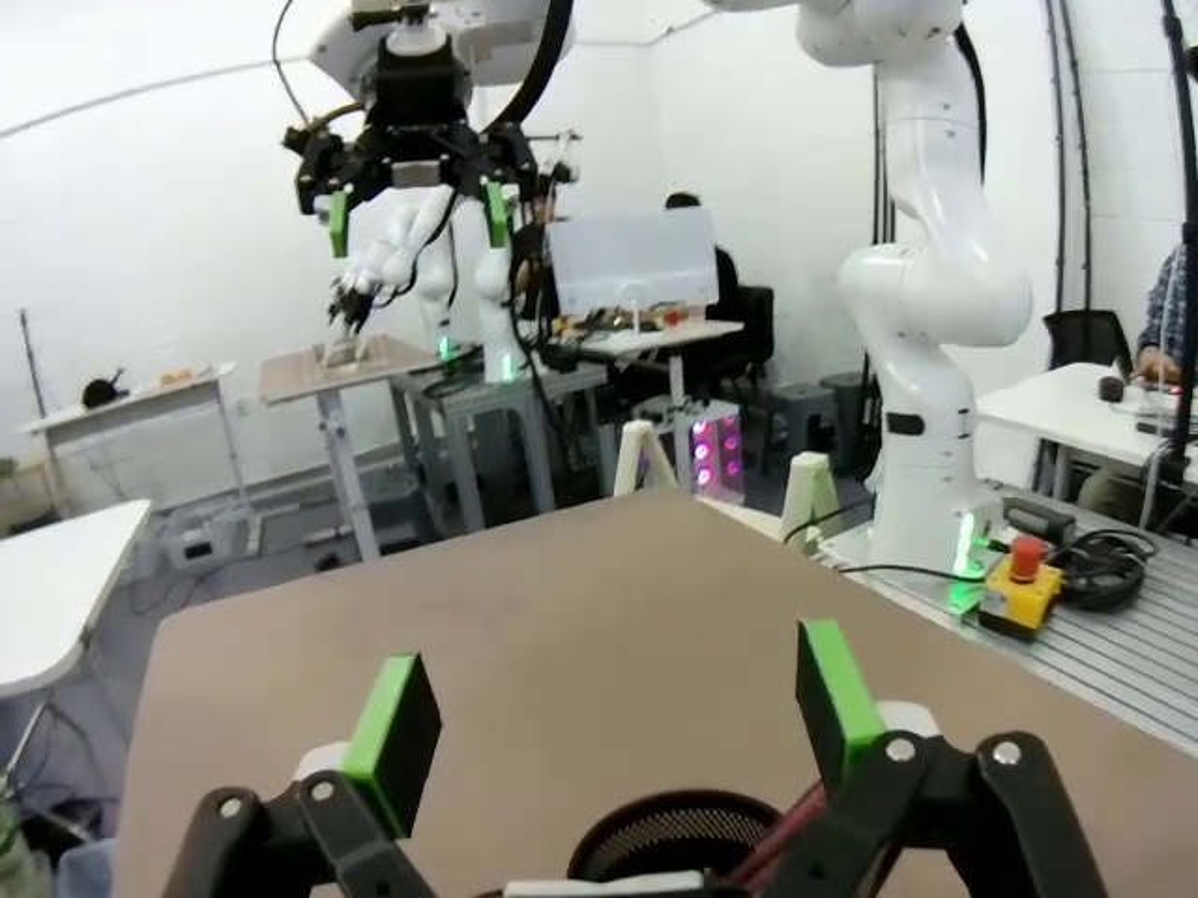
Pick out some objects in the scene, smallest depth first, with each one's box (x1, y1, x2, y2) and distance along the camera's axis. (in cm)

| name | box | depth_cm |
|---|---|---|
| black mesh cup | [567, 789, 781, 883] | 23.3 |
| wooden table | [114, 490, 1198, 898] | 49.0 |
| white table | [0, 501, 150, 773] | 69.5 |
| white table | [977, 363, 1162, 500] | 108.8 |
| black office chair | [1043, 311, 1134, 378] | 193.7 |
| wooden table | [258, 335, 438, 561] | 226.8 |
| white table | [578, 320, 745, 492] | 263.7 |
| white monitor | [547, 208, 719, 316] | 264.1 |
| white table | [19, 363, 260, 554] | 265.8 |
| black office chair | [702, 286, 775, 404] | 338.4 |

